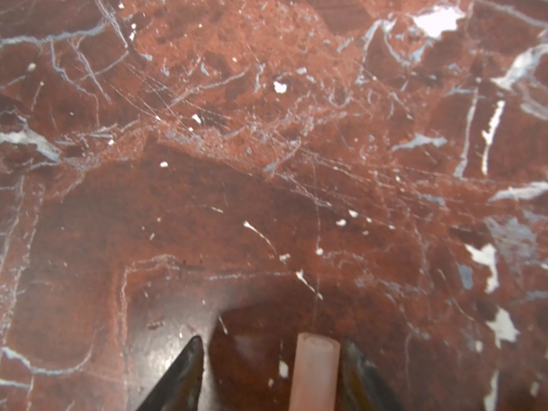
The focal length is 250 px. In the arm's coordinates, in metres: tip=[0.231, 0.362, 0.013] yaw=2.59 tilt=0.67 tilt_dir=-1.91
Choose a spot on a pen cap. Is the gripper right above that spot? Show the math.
Pen cap: at (314, 378)
Where the gripper would land: (267, 342)
Error right in the image ≈ 0.018 m
Error up in the image ≈ -0.010 m
Image right, in the arm's axes = (cos(yaw), sin(yaw)) = (cos(2.59), sin(2.59)) = (-0.852, 0.524)
Image up, in the arm's axes = (-sin(yaw), cos(yaw)) = (-0.524, -0.852)
Move = error right · image right + error up · image up = 0.018 · (-0.852, 0.524) + (-0.010) · (-0.524, -0.852) = (-0.010, 0.018) m
Goal = tip + move = (0.231, 0.362) + (-0.010, 0.018) = (0.221, 0.380) m
Length of the move = √((-0.010)² + 0.018²) = 0.021 m
Lined up (within 0.02 m)? 0.021 ≥ 0.02, so no
